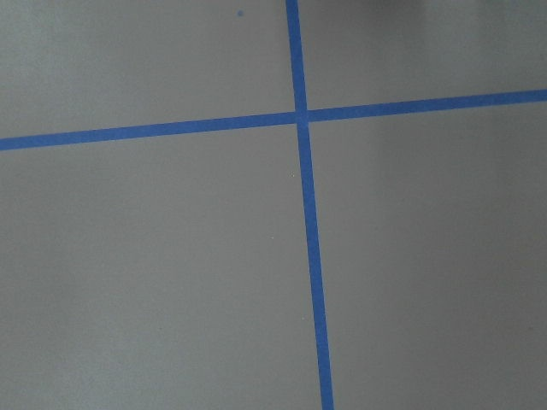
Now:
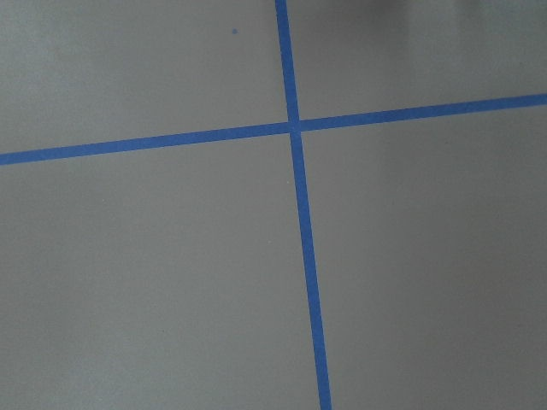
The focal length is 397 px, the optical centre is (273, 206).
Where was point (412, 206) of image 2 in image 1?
[423, 203]
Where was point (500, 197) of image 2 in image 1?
[515, 196]
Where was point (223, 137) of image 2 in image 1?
[226, 127]
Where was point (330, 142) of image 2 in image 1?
[339, 134]
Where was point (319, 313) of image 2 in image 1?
[323, 313]
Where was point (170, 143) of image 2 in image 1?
[170, 131]
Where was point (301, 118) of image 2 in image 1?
[308, 108]
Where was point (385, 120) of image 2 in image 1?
[397, 112]
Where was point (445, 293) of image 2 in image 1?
[455, 294]
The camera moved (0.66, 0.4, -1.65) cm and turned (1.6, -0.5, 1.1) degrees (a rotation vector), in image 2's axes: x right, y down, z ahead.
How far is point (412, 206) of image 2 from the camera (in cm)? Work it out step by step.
Same point in image 1: (423, 203)
Lens distortion: small
With the camera's turn undone = (423, 203) rotated by (-1.6, 0.5, -1.1) degrees = (427, 211)
Disparity in x = 427 - 412 = 15 px
Pixels from centre = 427 - 273 = 154 px
Depth = (focal length × move right - pixels from centre × move ahead) / disparity = (397 × 0.66 - 154 × (-1.65)) / 15 = (262.02 - (-254.1)) / 15 = 516.12 / 15 = 34.4 cm
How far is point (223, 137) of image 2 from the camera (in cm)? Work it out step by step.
Same point in image 1: (226, 127)
Lens distortion: small
With the camera's turn undone = (226, 127) rotated by (-1.6, 0.5, -1.1) degrees = (228, 139)
Disparity in x = 228 - 223 = 5 px, too small to triangulate
Depth ≈ 35.3 cm
